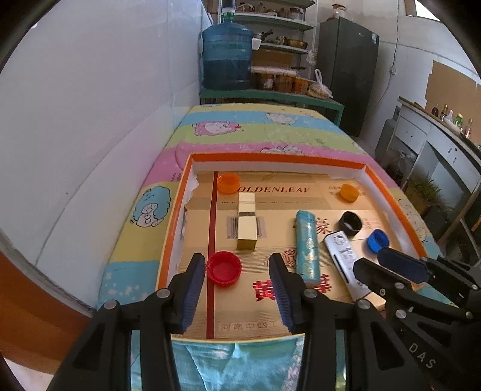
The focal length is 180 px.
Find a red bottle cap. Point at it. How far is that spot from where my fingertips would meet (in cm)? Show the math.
Where the fingertips would meet: at (238, 257), depth ≈ 13.1 cm
Red bottle cap: at (224, 266), depth ≈ 15.9 cm
Forward = object depth − fingertip depth = 15.9 − 13.1 = 2.8 cm
Right of the fingertips ≈ -1.2 cm
Down from the fingertips ≈ 1.6 cm
Total distance = √(forward² + right² + down²) = √(2.8² + (-1.2)² + 1.6²) = 3.4 cm
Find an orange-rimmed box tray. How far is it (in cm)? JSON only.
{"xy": [286, 183], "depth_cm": 25.9}
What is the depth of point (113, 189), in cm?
18.7
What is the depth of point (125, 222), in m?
0.212
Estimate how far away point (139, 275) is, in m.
0.154
